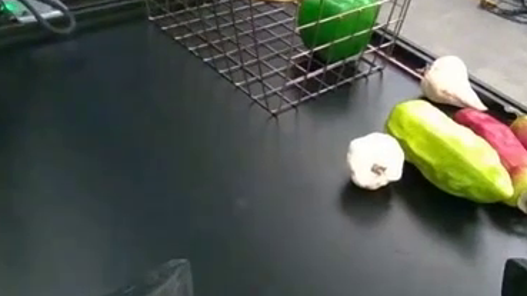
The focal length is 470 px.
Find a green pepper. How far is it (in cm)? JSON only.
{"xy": [347, 5], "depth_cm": 46.0}
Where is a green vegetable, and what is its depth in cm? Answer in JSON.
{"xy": [454, 158], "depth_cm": 36.0}
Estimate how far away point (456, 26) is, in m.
2.683
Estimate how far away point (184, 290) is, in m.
0.098
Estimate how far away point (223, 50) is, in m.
0.522
